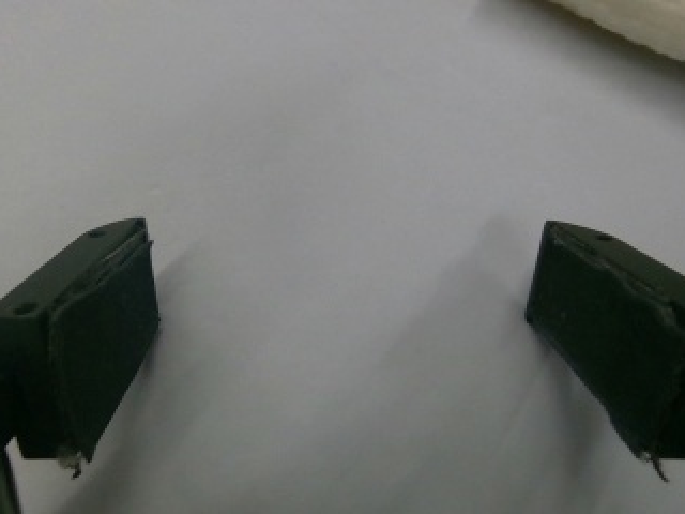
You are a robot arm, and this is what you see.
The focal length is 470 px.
the surface at column 105, row 251 z distance from camera - 74mm
estimated 3D distance, the surface at column 22, row 277 to the surface at column 544, row 129 - 132mm
the surface at column 75, row 127 vs the surface at column 22, row 277 closest - the surface at column 22, row 277
camera range to the surface at column 364, row 416 - 92mm
